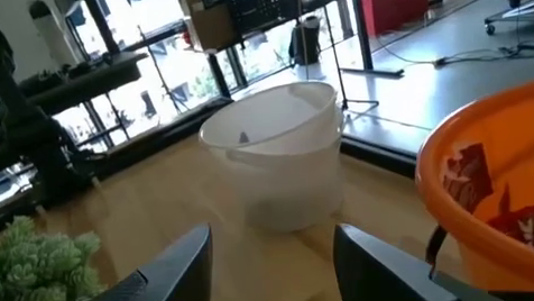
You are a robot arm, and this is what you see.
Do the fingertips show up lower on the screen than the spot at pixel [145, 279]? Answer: No.
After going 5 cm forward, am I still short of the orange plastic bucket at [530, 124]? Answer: Yes.
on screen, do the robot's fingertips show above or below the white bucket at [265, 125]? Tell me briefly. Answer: In the image, the robot's fingertips are below the white bucket at [265, 125].
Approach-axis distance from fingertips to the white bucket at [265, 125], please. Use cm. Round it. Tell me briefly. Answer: Estimated 35 cm.
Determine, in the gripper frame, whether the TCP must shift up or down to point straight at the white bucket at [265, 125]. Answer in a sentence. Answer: For pointing at the white bucket at [265, 125], the required vertical shift in the end effector's frame is down.
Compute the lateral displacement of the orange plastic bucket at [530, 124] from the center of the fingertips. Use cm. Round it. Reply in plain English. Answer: 14 cm to the right to line up with the orange plastic bucket at [530, 124].
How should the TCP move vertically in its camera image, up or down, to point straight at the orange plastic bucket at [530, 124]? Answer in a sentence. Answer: Go up.
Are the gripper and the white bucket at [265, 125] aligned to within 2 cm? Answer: No.
